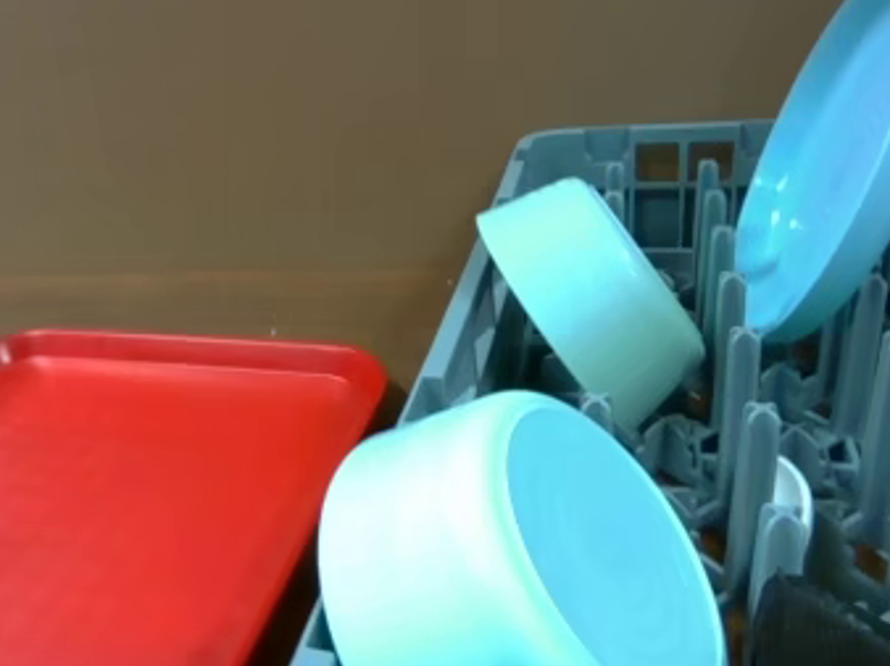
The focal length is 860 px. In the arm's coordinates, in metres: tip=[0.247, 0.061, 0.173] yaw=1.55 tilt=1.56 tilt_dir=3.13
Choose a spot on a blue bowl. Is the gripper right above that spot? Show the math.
Blue bowl: at (527, 580)
Going straight down, the gripper lands: below the picture
Offset right in the picture ≈ 0.031 m
Offset up in the picture ≈ 0.073 m
Picture right, in the arm's axes = (cos(yaw), sin(yaw)) = (cos(1.55), sin(1.55)) = (0.021, 1.000)
Picture up, in the arm's axes = (-sin(yaw), cos(yaw)) = (-1.000, 0.021)
Move = offset right × picture right + offset up × picture up = 0.031 × (0.021, 1.000) + 0.073 × (-1.000, 0.021) = (-0.072, 0.033) m
New position = tip + move = (0.247, 0.061) + (-0.072, 0.033) = (0.175, 0.094) m
Length of the move = √((-0.072)² + 0.033²) = 0.079 m
Lined up (within 0.02 m)? 0.079 ≥ 0.02, so no
